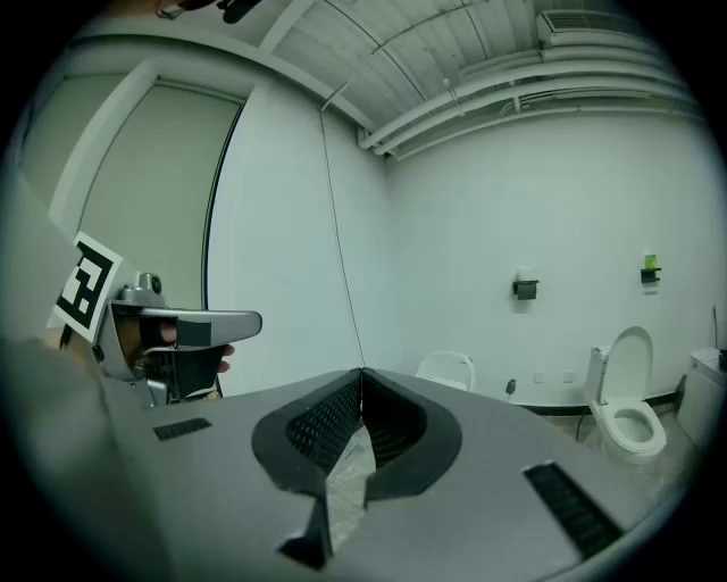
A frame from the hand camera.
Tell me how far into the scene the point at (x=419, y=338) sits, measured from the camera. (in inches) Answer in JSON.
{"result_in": 61.7}

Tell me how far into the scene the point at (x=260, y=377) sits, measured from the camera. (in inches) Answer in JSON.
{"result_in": 27.1}

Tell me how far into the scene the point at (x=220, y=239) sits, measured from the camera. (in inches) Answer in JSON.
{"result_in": 24.0}

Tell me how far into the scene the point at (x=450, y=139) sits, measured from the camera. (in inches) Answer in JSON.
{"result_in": 49.7}

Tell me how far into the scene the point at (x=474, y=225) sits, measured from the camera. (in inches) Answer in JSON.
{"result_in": 48.3}

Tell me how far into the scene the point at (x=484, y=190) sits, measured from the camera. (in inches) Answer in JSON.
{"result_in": 44.9}

